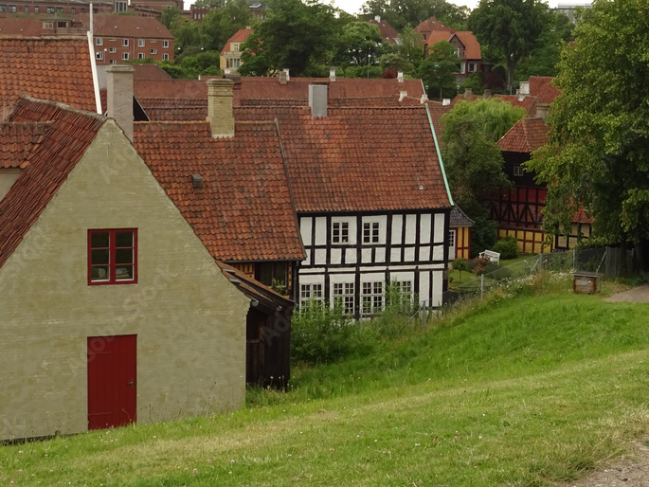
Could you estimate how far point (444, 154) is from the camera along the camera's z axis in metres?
57.5

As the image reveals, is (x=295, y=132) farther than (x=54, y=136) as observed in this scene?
Yes

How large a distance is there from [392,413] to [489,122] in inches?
1982

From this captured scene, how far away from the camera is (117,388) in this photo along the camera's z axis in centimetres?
1981

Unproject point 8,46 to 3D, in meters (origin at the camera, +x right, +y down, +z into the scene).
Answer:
(-8.44, -5.25, 27.37)

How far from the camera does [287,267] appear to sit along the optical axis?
29356 mm

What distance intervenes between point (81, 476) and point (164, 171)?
17.0 meters

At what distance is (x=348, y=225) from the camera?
118 feet

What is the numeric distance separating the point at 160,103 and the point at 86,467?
2873 cm

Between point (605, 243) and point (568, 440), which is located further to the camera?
point (605, 243)

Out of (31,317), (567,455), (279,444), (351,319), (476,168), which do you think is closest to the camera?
(567,455)

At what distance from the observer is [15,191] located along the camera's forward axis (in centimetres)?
2117

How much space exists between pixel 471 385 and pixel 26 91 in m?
14.6

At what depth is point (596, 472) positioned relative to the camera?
11674mm

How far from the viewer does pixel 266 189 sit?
97.6 feet

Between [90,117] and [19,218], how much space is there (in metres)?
2.38

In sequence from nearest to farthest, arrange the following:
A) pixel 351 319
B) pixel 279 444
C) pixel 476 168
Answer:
pixel 279 444 → pixel 351 319 → pixel 476 168

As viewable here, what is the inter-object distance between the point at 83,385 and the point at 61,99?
10.1 metres

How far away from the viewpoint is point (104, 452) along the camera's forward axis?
1497cm

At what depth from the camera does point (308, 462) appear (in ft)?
41.9

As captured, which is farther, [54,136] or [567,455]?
[54,136]

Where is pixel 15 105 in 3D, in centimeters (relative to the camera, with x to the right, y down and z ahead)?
(-779, -348, 2594)

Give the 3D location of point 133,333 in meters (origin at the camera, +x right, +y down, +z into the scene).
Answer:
(-3.67, 1.71, 19.81)
